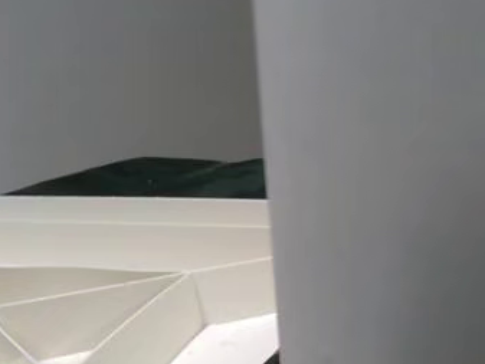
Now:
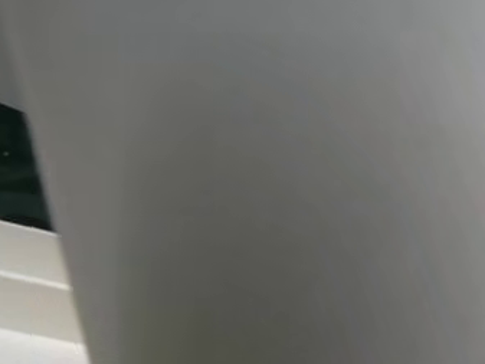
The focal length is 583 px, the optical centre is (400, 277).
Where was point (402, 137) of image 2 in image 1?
out of view
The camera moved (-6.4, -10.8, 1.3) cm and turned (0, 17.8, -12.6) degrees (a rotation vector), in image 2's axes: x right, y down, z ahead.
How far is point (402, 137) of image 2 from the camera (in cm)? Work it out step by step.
Match in image 1: out of view, so can't triangulate
Depth ~ 5.3 cm
